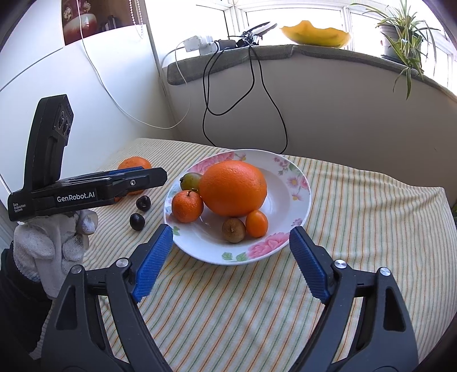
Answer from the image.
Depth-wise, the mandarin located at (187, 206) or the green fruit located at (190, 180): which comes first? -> The mandarin
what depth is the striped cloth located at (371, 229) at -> 154 mm
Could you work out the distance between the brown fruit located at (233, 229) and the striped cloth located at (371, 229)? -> 167 mm
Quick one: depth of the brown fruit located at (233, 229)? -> 170 mm
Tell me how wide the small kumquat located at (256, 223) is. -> 23 mm
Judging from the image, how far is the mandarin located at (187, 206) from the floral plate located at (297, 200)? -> 120 mm
